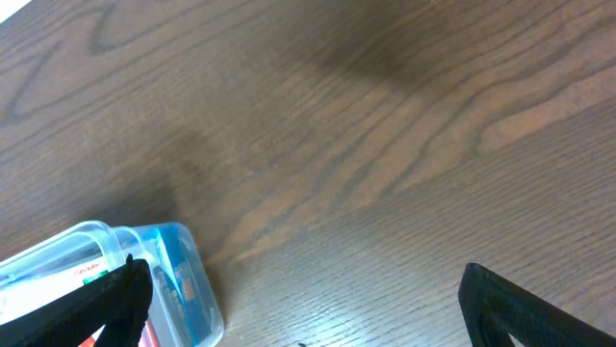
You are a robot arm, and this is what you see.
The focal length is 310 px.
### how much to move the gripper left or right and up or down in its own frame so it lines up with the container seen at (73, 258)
166 millimeters left and 77 millimeters down

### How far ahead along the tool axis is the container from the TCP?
102 millimeters

